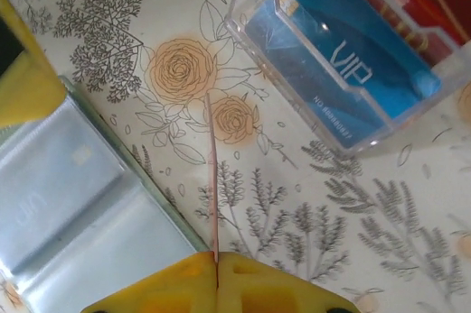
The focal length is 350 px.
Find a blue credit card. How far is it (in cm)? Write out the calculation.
Pixel: (365, 50)
Endpoints: (296, 91), (377, 13)
Apparent size = √((377 - 296)² + (91 - 13)²) = 112 px
Real size ≈ 5.3 cm
Depth = focal length × real size / apparent size = 350 × 5.3 / 112 = 16.6 cm
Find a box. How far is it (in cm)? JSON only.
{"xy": [359, 27], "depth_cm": 15.6}
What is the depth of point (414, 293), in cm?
18.0
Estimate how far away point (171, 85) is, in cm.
20.7
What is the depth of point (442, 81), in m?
0.144
